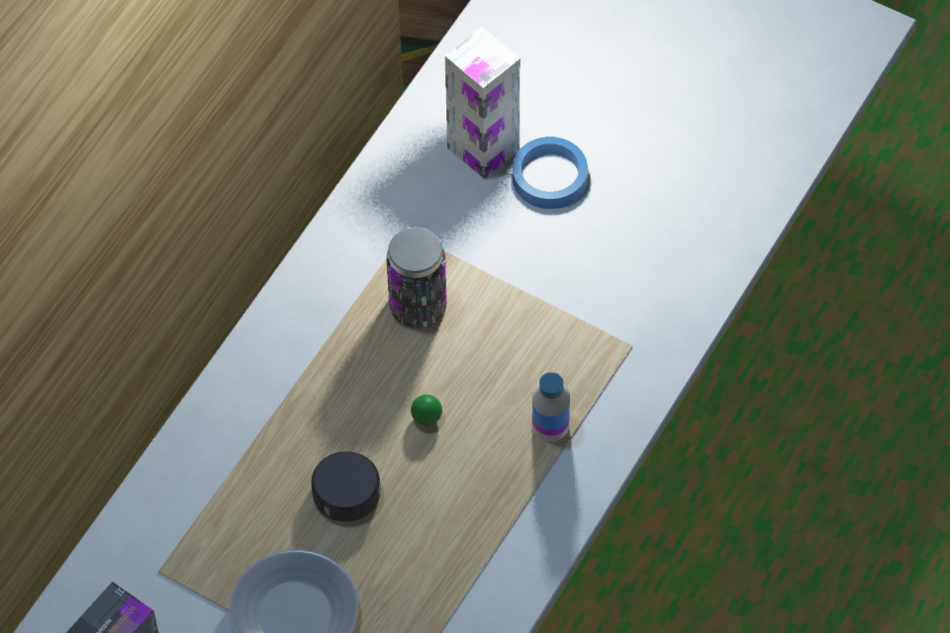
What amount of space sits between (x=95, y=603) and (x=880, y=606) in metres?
1.543

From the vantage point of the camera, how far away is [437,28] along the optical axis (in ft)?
17.245

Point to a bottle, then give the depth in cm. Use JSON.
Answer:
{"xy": [550, 407], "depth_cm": 394.8}

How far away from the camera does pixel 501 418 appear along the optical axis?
4033mm

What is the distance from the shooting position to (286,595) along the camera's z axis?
3.901 m

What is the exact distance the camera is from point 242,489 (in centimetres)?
398.3

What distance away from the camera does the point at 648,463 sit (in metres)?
4.987

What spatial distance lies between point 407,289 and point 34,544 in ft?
3.025

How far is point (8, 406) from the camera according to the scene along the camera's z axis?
4.355m

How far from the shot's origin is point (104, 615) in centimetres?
372.4

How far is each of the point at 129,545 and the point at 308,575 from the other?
228 millimetres

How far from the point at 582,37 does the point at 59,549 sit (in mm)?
1131

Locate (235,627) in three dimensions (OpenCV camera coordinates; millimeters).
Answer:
(-289, 375, 3861)

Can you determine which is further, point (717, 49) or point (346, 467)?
point (717, 49)

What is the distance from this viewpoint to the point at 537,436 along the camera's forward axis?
13.180ft

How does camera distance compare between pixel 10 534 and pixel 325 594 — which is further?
pixel 10 534

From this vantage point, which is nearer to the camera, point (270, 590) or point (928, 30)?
point (270, 590)

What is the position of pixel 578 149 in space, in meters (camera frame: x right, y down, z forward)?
(0.136, -0.220, 4.221)
